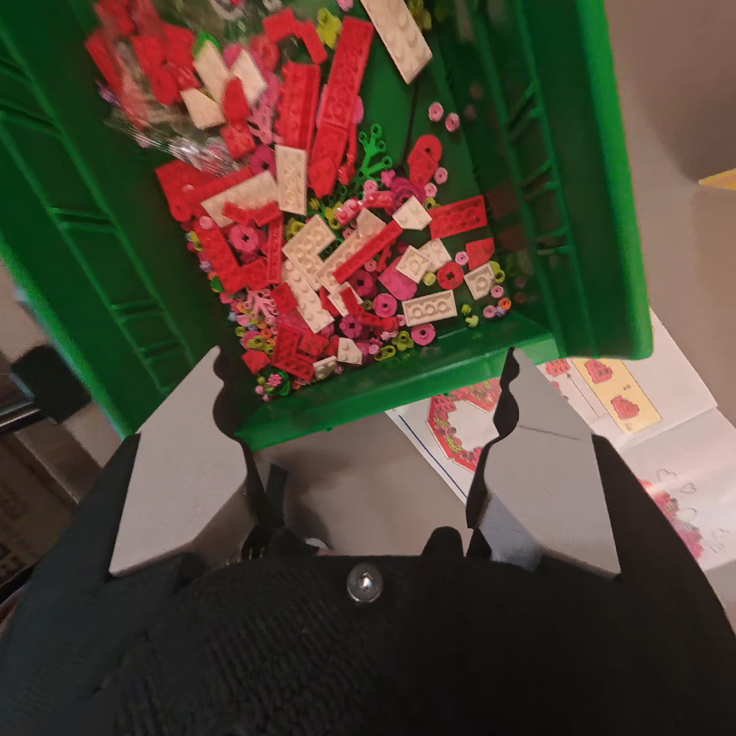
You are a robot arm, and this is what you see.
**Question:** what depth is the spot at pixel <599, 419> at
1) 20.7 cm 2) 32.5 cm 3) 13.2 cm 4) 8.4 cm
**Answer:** 1)

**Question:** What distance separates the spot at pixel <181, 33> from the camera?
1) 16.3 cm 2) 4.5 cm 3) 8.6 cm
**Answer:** 1)

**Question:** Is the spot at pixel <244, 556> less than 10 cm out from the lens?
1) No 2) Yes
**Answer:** 1)

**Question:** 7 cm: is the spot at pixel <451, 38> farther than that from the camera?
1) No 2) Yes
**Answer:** 2)

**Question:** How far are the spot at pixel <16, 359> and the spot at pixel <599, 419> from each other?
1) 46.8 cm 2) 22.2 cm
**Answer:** 1)

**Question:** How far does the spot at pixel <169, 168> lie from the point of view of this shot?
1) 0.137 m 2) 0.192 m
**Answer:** 2)

